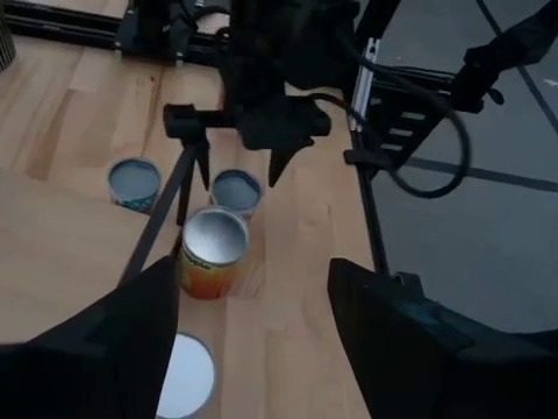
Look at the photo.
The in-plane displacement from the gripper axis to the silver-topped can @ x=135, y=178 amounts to 12.4 cm to the left and 6.2 cm down.
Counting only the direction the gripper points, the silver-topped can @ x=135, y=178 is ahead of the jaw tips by 35.2 cm.
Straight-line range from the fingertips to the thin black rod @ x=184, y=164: 21.7 cm.
